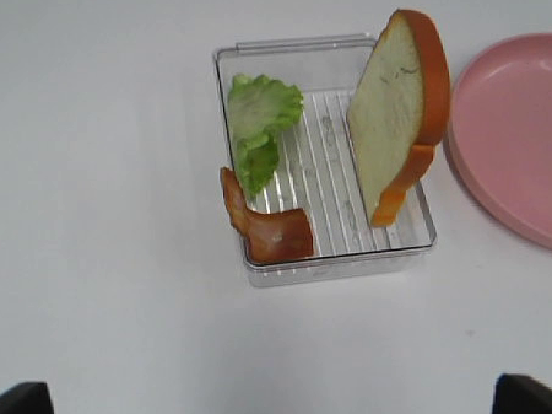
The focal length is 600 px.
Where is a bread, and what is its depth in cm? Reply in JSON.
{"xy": [398, 113], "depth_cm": 40.0}
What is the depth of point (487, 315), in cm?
44.5
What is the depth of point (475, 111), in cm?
51.3
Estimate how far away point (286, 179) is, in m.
0.480
